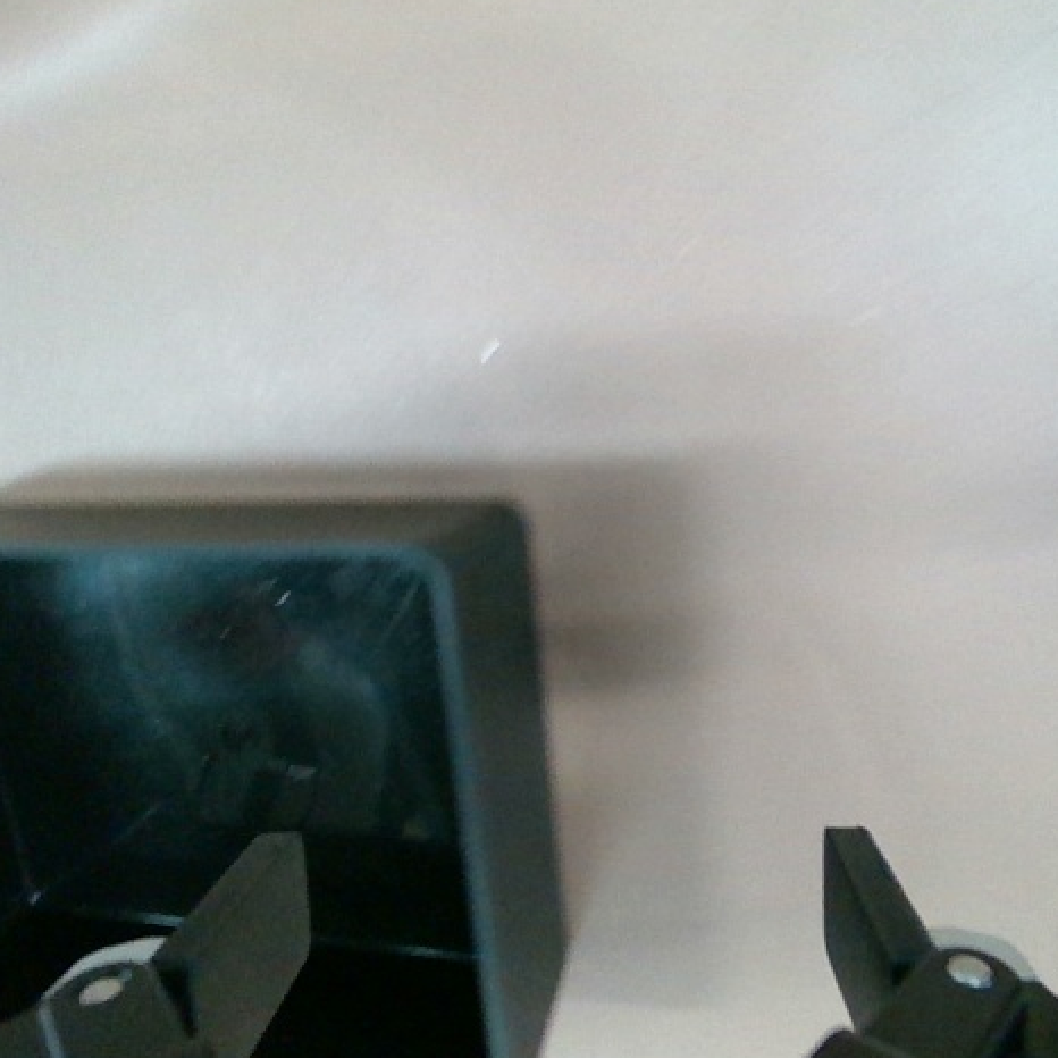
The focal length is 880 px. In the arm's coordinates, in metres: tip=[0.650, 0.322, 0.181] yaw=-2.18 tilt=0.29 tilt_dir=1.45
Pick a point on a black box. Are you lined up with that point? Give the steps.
Black box: pixel (135, 691)
Spot straight below the gripper: (717, 556)
Offset right in the picture ≈ -0.261 m
Offset up in the picture ≈ -0.073 m
Picture right, in the arm's axes = (cos(yaw), sin(yaw)) = (cos(-2.18), sin(-2.18)) = (-0.572, -0.820)
Picture up, in the arm's axes = (-sin(yaw), cos(yaw)) = (0.820, -0.572)
Move = offset right × picture right + offset up × picture up = -0.261 × (-0.572, -0.820) + (-0.073) × (0.820, -0.572) = (0.089, 0.256) m
Target = tip + move = (0.650, 0.322) + (0.089, 0.256) = (0.739, 0.578) m
Length of the move = √(0.089² + 0.256²) = 0.271 m
Lined up (within 0.02 m)? 0.271 ≥ 0.02, so no
